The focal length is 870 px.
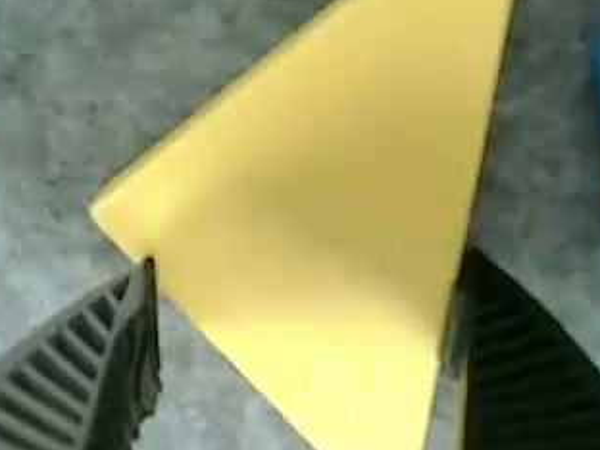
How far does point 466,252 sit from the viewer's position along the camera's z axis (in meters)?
0.115

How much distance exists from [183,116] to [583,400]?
2.27 inches

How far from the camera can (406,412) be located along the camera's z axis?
12.2 cm

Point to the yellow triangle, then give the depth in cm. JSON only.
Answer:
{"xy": [347, 195], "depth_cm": 10.8}

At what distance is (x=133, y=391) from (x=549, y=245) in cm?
5.8

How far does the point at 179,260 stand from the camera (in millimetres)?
113

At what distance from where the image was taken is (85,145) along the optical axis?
0.368ft

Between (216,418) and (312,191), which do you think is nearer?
(312,191)

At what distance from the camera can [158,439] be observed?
13.2cm

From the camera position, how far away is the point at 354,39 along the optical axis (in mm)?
100

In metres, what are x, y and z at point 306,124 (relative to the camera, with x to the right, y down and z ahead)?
(0.001, -0.012, 0.104)

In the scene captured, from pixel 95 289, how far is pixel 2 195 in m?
0.019

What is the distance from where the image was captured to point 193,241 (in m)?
0.111

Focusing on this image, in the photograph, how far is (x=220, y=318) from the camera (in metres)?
0.116

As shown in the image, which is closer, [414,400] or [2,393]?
[2,393]

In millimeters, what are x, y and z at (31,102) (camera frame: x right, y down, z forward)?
(-35, -16, 110)

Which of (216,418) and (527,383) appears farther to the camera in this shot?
(216,418)

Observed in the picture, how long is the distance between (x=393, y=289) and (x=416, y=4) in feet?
0.120
